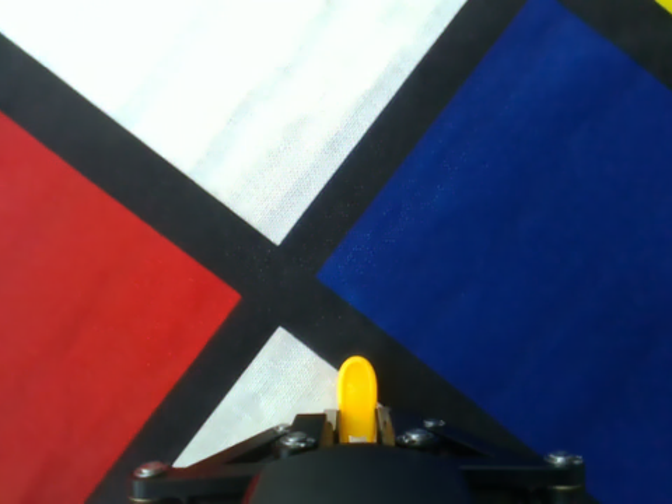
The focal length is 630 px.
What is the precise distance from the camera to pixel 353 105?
0.897ft

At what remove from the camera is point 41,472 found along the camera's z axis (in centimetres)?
28.6

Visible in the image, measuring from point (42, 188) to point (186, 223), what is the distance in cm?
6.4

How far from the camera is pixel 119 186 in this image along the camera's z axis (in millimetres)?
280

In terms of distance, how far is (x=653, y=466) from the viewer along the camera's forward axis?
0.270 meters

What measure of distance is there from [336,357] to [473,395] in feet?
0.203

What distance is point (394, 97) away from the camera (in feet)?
0.893

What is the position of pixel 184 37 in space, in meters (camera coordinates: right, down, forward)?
(-0.065, -0.093, 0.277)

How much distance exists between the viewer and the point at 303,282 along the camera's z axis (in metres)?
0.277

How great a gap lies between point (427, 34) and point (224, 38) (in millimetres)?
88

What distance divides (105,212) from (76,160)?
26 millimetres

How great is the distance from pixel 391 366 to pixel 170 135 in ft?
0.456

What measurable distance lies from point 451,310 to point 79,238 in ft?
0.541

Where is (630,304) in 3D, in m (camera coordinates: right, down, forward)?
(0.127, 0.023, 0.268)

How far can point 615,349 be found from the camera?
0.884 ft

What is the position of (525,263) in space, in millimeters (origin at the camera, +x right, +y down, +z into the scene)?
(82, 5, 271)

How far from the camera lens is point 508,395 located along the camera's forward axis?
0.273 meters

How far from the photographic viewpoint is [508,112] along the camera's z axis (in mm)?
269
